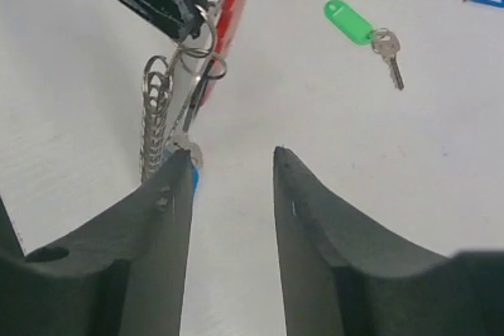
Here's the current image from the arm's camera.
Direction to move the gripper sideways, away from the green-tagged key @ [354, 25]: left.
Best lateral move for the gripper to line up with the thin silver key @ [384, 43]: right.
